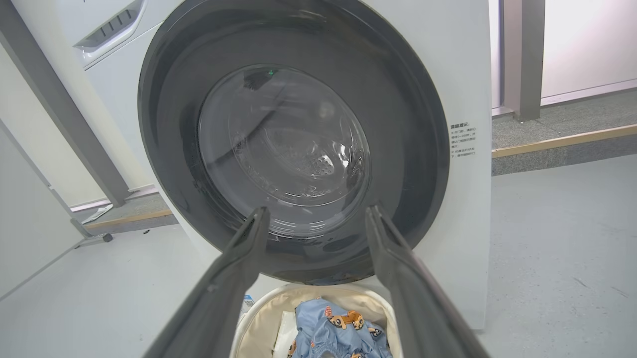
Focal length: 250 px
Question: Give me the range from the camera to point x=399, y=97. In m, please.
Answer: 0.29 meters.

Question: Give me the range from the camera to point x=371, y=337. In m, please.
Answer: 0.44 meters.

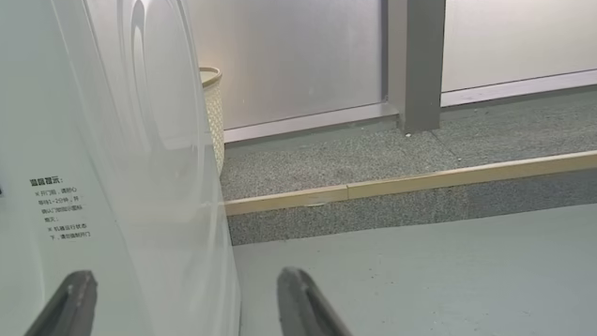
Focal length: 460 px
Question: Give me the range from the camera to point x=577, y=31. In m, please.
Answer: 1.33 meters.

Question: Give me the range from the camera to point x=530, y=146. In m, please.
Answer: 1.13 meters.

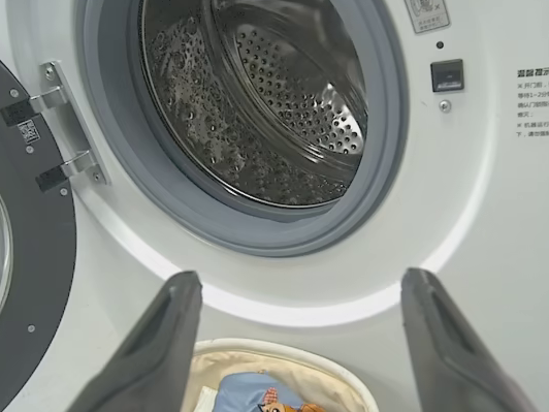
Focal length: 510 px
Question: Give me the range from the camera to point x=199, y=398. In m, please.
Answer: 0.61 meters.

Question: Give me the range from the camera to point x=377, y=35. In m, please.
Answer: 0.38 meters.

